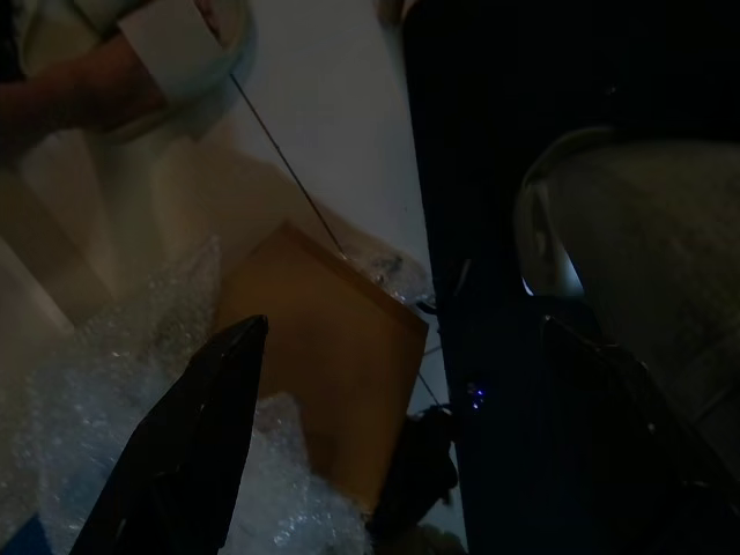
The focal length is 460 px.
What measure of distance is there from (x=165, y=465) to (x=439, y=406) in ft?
2.248

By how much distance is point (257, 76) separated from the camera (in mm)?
616

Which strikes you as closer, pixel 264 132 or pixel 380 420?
pixel 380 420

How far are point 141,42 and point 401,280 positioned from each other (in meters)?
0.422

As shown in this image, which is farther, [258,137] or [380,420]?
[258,137]

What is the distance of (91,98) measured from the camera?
0.541 meters

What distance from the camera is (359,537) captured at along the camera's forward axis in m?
0.399

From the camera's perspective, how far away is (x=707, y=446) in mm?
70

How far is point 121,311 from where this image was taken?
387 millimetres

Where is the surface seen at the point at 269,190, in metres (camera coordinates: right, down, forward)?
(-0.133, -0.114, 0.643)

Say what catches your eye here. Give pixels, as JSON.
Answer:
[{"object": "brown box", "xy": [325, 370]}]

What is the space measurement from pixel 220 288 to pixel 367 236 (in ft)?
0.837

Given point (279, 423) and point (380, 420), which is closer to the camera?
point (279, 423)

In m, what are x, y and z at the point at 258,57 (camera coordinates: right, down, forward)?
(-0.142, -0.281, 0.613)

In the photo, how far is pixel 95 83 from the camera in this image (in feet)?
1.753

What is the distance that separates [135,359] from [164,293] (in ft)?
0.246

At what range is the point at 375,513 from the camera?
42.5 centimetres

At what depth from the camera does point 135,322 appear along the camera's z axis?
380 millimetres
